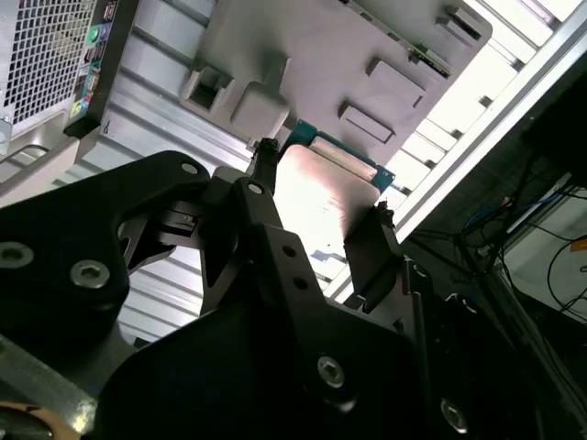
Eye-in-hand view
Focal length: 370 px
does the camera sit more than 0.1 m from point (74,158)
Yes
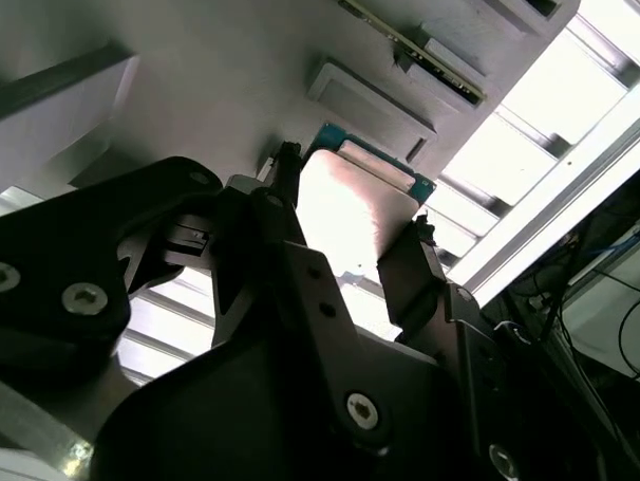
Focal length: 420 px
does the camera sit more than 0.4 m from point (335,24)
No
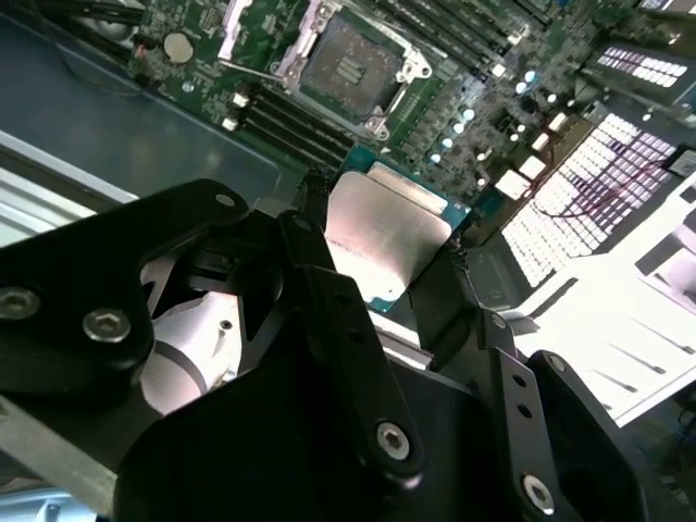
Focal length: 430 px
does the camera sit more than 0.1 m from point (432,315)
Yes
